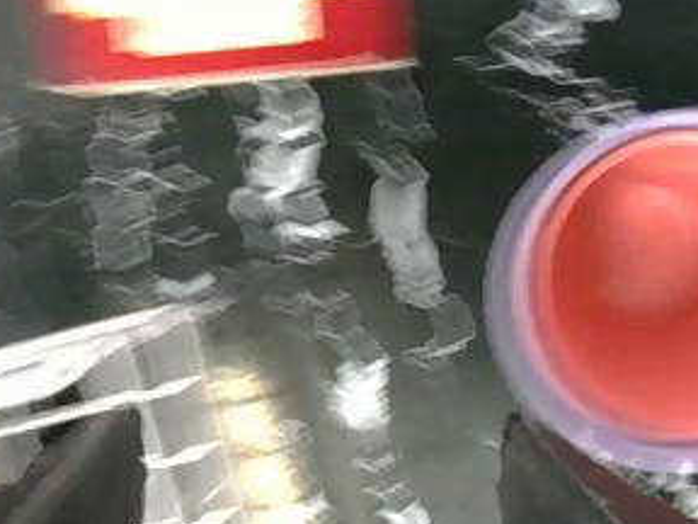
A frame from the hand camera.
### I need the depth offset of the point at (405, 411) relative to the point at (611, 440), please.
The gap is 142 millimeters.

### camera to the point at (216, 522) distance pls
The point at (216, 522) sits about 405 millimeters away.

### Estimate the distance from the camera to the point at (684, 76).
Approximately 351 millimeters.

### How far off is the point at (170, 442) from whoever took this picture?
The depth is 406 millimeters.

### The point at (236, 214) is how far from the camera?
Maybe 391 millimeters.

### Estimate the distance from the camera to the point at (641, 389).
That's 253 millimeters.

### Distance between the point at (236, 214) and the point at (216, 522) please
133 millimeters

